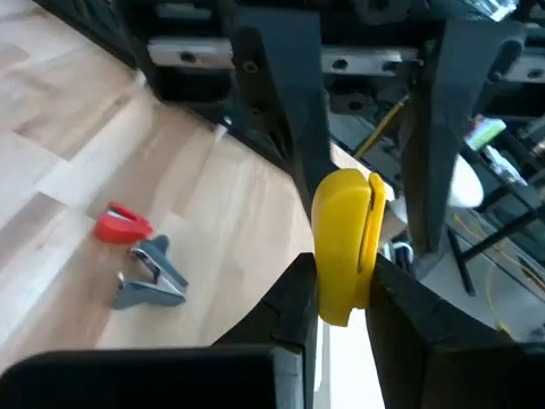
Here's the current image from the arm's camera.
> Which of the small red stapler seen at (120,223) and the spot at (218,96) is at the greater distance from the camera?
small red stapler seen at (120,223)
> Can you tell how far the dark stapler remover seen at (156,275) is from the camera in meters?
0.28
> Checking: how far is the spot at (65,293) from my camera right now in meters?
0.25
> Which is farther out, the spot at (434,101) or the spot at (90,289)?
spot at (90,289)
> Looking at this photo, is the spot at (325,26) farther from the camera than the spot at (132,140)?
No.
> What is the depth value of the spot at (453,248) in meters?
3.06
